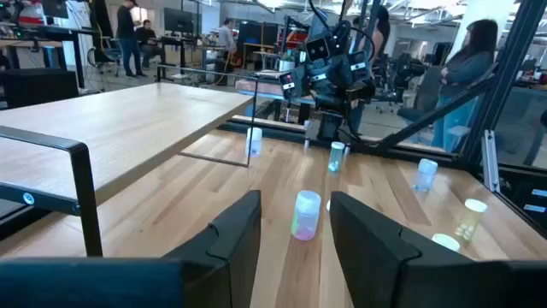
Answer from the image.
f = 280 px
**Question:** Ignore everything else; how wide is the pale bluish bottle at pixel (308, 199) in centimeters? Digits only.
**Answer:** 3.1

**Question:** Longest side of the pale bluish bottle at pixel (308, 199) — how long in centimeters? Digits only.
**Answer:** 6.9

